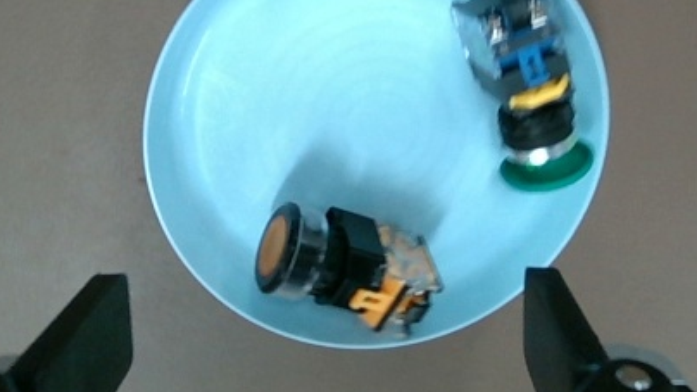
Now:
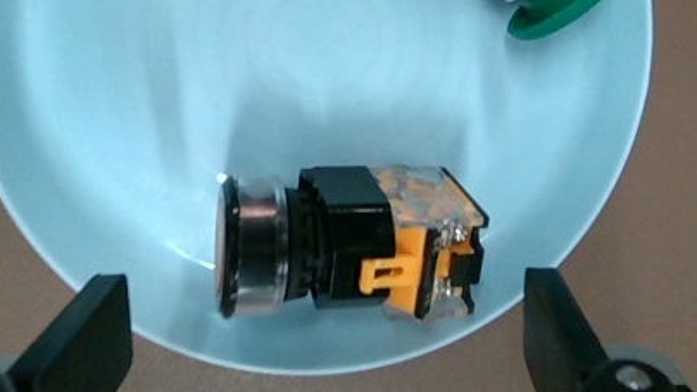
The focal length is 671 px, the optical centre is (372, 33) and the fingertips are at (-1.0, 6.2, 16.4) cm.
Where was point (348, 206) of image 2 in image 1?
[362, 251]
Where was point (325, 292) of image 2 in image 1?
[328, 298]
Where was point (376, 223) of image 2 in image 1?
[375, 268]
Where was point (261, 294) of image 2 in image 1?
[295, 286]
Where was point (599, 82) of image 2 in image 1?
[538, 219]
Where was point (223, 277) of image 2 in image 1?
[275, 269]
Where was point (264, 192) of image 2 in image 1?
[316, 225]
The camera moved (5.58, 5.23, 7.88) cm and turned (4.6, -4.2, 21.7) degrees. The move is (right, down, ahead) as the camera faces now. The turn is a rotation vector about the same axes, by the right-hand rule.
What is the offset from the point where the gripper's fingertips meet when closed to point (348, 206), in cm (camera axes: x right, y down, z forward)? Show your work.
Same point in image 1: (362, 251)
Lens distortion: small
Without the rotation = (362, 251) rotated by (-4.6, 4.2, -21.7) degrees = (505, 291)
Disparity in x = 505 - 348 = 157 px
Pixels from centre = 505 - 372 = 133 px
Depth = (focal length * move right - pixels from centre * move ahead) / disparity = (671 * 5.58 - 133 * 7.88) / 157 = (3744.18 - 1048.04) / 157 = 2696.14 / 157 = 17.2 cm
Right of the camera = (x - centre x) * depth / focal length = (348 - 372) * 17.2 / 671 = -0.6 cm
Down from the camera = (y - centre y) * depth / focal length = (206 - 33) * 17.2 / 671 = 4.4 cm
Offset = (right, down, depth) - fingertips = (-0.6, 4.4, 17.2) - (-1.0, 6.2, 16.4) = (0.4, -1.8, 0.8) cm
Between the fingers? maybe
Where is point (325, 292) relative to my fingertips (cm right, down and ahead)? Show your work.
Same point in image 1: (328, 298)
Lens distortion: small
Without the rotation = (328, 298) rotated by (-4.6, 4.2, -21.7) degrees = (491, 350)
Disparity in x = 491 - 325 = 166 px
Pixels from centre = 491 - 372 = 119 px
Depth = (focal length * move right - pixels from centre * move ahead) / disparity = (671 * 5.58 - 119 * 7.88) / 166 = (3744.18 - 937.72) / 166 = 2806.46 / 166 = 16.9 cm
Right of the camera = (x - centre x) * depth / focal length = (325 - 372) * 16.9 / 671 = -1.2 cm
Down from the camera = (y - centre y) * depth / focal length = (292 - 33) * 16.9 / 671 = 6.5 cm
Offset = (right, down, depth) - fingertips = (-1.2, 6.5, 16.9) - (-1.0, 6.2, 16.4) = (-0.2, 0.3, 0.5) cm
Between the fingers? yes
